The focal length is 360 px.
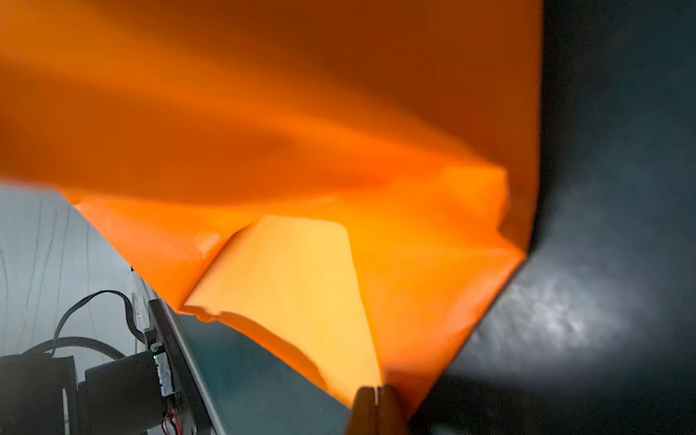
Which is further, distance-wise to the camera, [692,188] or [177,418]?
[177,418]

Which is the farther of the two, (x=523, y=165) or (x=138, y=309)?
(x=138, y=309)

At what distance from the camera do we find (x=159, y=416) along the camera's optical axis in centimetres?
32.3

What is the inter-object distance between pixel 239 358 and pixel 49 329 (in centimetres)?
54.1

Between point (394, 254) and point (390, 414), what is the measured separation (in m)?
0.03

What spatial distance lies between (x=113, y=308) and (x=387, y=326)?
2.013 ft

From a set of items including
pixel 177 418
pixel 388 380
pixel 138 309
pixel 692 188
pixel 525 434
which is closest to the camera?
pixel 692 188

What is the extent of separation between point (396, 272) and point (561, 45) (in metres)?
0.06

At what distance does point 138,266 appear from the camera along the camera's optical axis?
162mm

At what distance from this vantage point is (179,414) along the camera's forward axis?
314 millimetres

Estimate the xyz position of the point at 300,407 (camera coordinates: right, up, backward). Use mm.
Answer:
(-19, -73, -151)

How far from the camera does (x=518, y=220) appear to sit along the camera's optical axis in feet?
0.20

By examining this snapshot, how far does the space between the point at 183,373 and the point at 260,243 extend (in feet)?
0.71

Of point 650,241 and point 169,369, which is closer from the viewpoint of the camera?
point 650,241

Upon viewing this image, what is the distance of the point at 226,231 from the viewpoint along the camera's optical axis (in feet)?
0.53

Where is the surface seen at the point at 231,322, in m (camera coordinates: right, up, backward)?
(-0.050, -0.043, -0.163)

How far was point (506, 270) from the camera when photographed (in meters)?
0.07

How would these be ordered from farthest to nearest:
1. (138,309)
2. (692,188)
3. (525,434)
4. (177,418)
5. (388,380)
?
(138,309) → (177,418) → (388,380) → (525,434) → (692,188)

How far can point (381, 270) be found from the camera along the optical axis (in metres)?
0.09

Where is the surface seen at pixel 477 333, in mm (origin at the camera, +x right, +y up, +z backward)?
(28, -23, -76)

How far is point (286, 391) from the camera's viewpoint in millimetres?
161

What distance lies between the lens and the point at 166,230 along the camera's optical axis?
15.8cm
